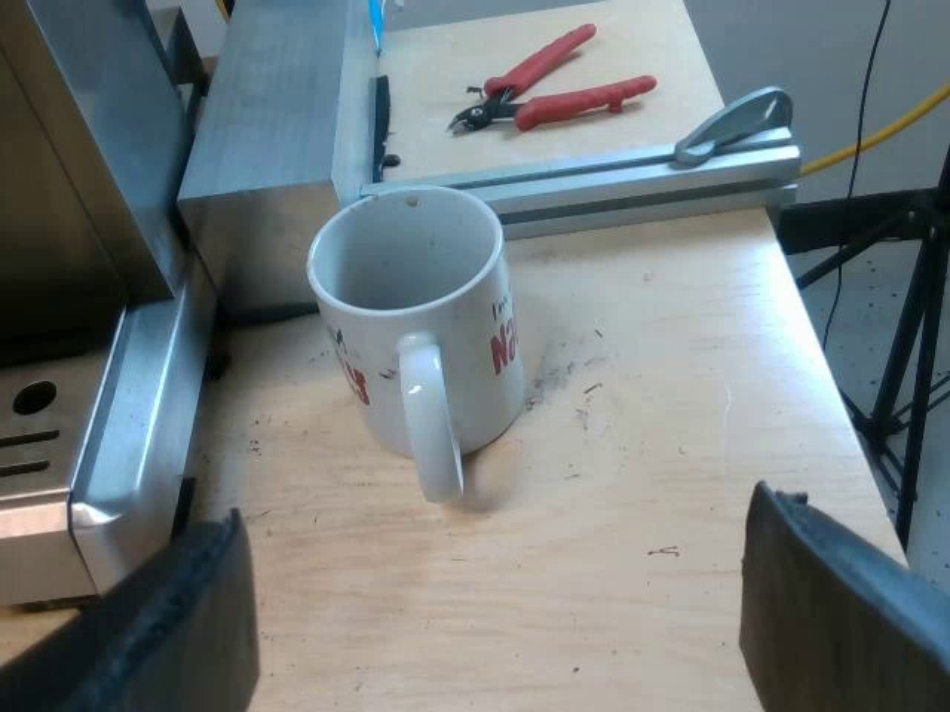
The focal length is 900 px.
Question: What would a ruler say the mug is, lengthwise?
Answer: It's 123mm long.

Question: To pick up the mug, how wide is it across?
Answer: My estimate is 79mm.

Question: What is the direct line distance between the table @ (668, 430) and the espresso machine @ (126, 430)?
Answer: The distance is about 235mm.

